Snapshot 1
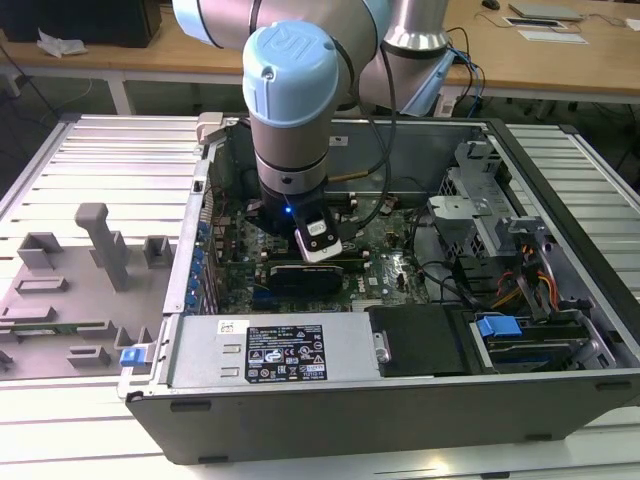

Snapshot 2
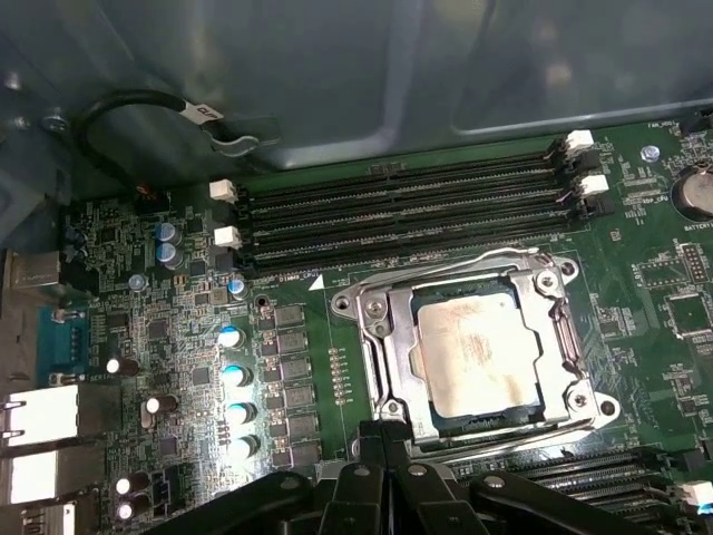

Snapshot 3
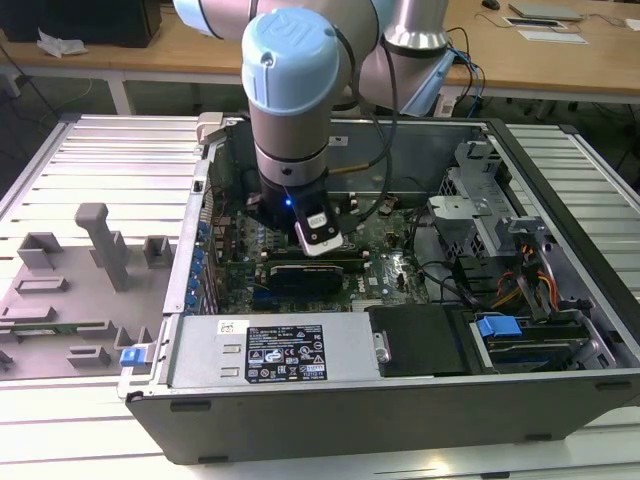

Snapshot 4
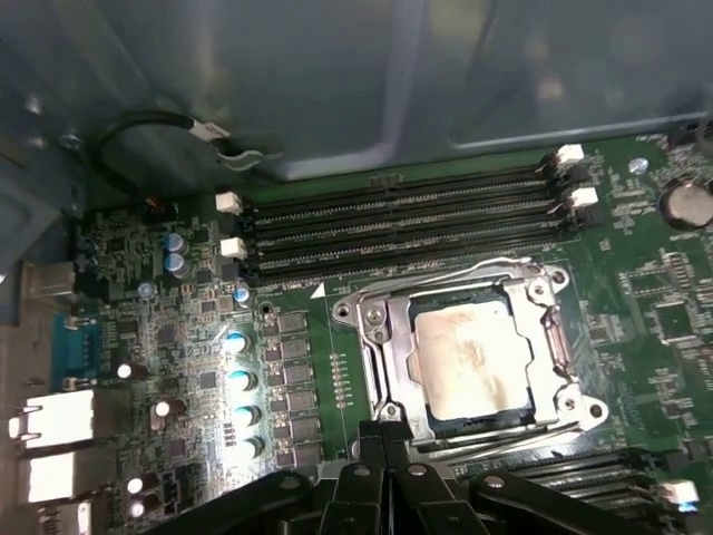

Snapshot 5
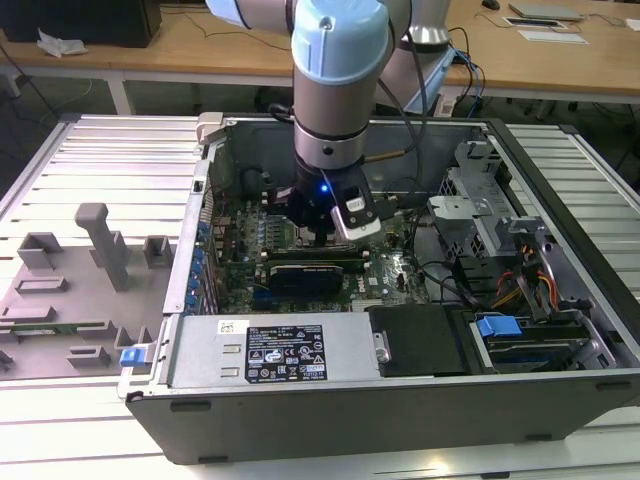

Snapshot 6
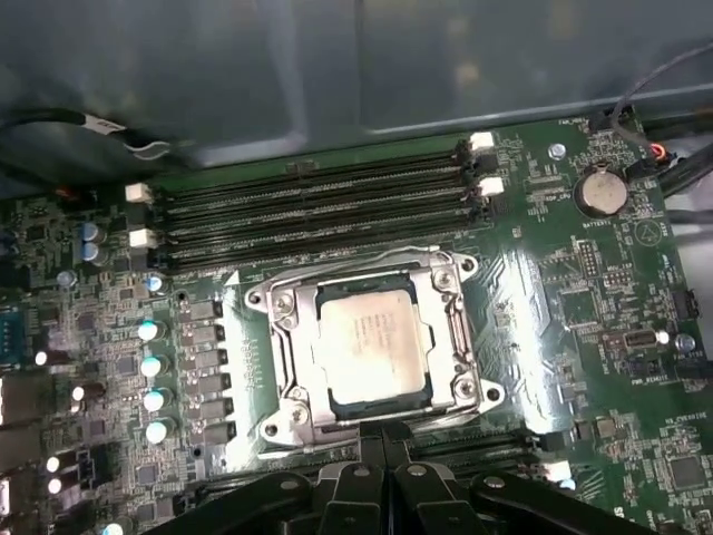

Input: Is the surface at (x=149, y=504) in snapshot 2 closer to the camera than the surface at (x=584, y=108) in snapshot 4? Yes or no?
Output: Yes.
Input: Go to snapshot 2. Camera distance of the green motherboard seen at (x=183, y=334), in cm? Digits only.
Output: 17.6
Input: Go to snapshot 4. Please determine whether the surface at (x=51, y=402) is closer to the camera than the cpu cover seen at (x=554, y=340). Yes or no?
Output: Yes.
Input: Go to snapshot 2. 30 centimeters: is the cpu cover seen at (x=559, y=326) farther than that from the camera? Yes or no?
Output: No.
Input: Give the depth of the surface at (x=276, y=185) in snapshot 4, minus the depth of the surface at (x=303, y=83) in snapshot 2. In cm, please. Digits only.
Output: 5.0
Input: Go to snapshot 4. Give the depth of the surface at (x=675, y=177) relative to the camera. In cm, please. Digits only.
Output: 19.8
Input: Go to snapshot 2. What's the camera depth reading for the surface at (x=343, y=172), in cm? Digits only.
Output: 19.3
